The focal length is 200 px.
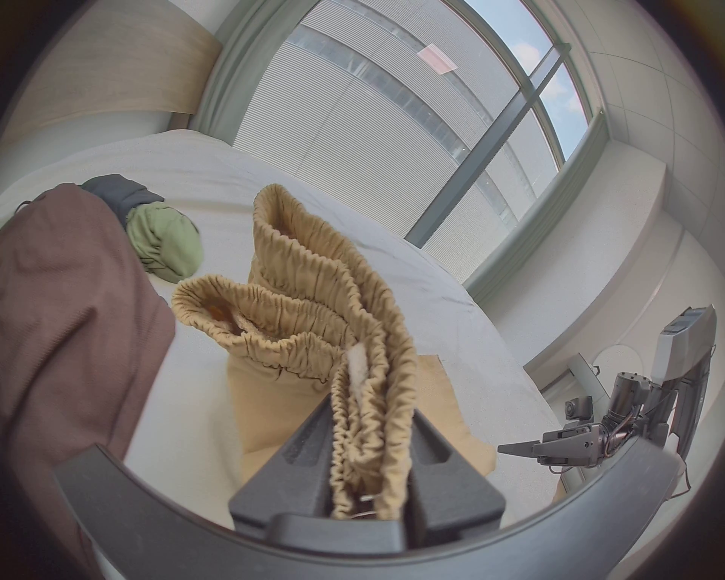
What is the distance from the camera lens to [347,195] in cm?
117.1

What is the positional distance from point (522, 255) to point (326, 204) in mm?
1806

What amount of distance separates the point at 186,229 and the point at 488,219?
181.2cm

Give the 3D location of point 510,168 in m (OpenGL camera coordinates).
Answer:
(1.157, 0.954, -1.138)

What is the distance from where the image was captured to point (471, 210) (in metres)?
1.317

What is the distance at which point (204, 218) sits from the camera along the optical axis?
28.0 centimetres

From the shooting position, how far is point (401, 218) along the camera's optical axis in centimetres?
136.6

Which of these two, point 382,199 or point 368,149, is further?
point 382,199

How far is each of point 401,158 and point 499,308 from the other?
5.280 ft

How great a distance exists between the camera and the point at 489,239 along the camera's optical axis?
149.7cm

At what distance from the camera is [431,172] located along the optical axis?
1182 millimetres

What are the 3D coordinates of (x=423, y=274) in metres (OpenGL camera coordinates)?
(0.272, 0.073, -0.852)

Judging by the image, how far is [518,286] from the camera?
157.4 centimetres

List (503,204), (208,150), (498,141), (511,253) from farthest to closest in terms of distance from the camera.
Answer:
(511,253)
(503,204)
(498,141)
(208,150)

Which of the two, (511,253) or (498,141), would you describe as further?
(511,253)

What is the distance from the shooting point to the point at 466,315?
786 mm

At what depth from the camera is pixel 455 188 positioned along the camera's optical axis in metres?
1.199

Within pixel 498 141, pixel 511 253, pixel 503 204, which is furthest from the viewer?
pixel 511 253

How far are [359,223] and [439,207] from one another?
76.2 cm

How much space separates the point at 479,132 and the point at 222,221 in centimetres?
166.0

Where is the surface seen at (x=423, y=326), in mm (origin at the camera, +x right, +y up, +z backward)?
(151, -89, -465)

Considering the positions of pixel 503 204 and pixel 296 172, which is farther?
pixel 503 204

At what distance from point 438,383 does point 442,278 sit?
0.858 m
